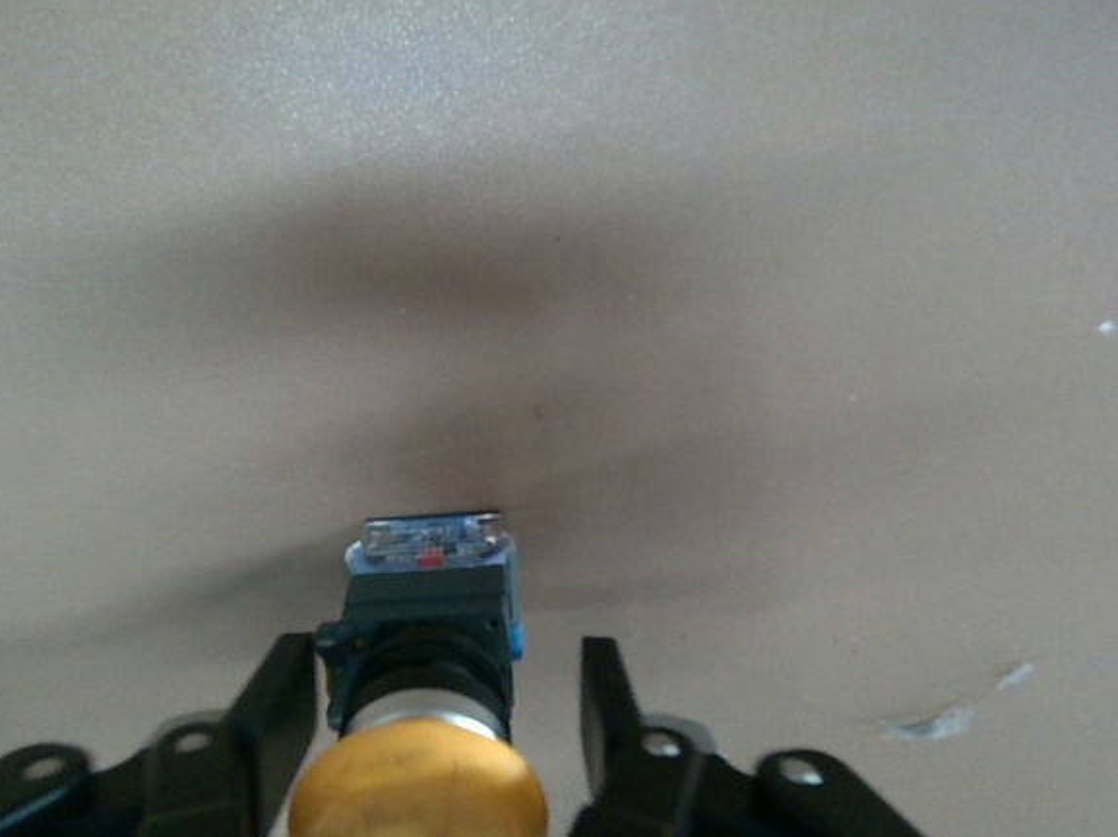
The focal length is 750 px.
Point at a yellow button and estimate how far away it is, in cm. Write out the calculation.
Position in the image: (409, 793)
Opposite edges: (293, 792), (543, 792)
Apparent span = 543 − 293 = 250 px
True span ≈ 3.6 cm
Distance from the camera = focal length × true span ÷ apparent span = 750 × 3.6 ÷ 250 = 10.8 cm
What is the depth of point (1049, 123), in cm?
15.6
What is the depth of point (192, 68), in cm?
14.4
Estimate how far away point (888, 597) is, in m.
0.190
